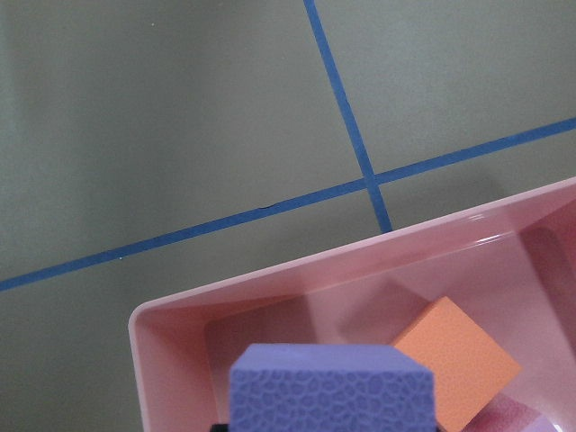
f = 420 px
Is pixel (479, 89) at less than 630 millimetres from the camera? yes
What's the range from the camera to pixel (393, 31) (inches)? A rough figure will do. 16 inches
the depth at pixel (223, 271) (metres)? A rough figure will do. 0.38 metres
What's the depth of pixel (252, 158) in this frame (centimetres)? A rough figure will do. 40 centimetres
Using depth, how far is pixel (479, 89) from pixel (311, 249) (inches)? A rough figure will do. 8 inches
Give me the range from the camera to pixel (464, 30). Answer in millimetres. 395 millimetres
